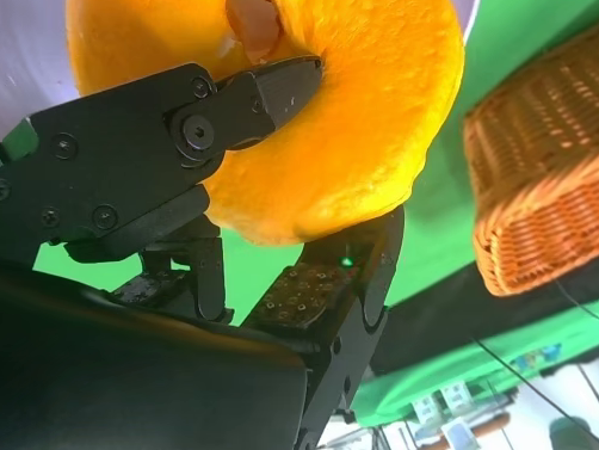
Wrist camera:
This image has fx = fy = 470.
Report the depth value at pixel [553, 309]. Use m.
around 0.76 meters

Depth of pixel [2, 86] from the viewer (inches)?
around 7 inches

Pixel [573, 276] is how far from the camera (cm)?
around 76 centimeters

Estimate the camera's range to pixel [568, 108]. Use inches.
around 9 inches

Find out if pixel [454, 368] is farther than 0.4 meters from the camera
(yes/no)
yes

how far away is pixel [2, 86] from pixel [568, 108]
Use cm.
around 26 centimeters

